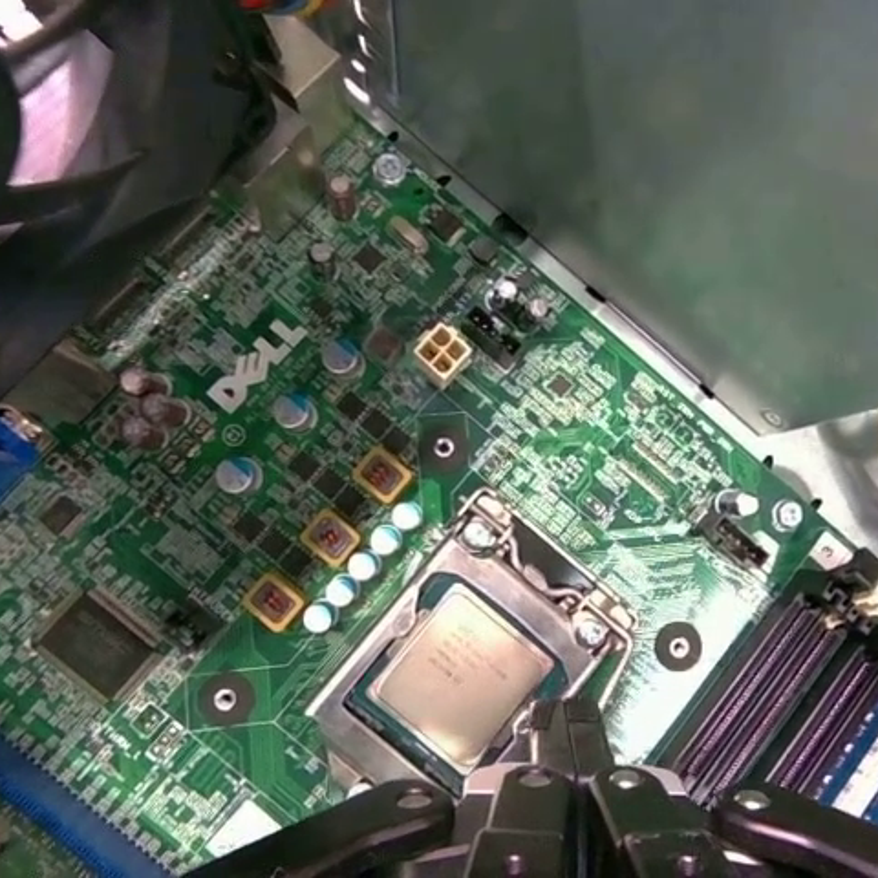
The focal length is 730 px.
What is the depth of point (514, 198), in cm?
18.1
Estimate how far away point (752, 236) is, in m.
0.129
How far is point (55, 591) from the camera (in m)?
0.161
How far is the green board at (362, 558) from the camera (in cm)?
16.9
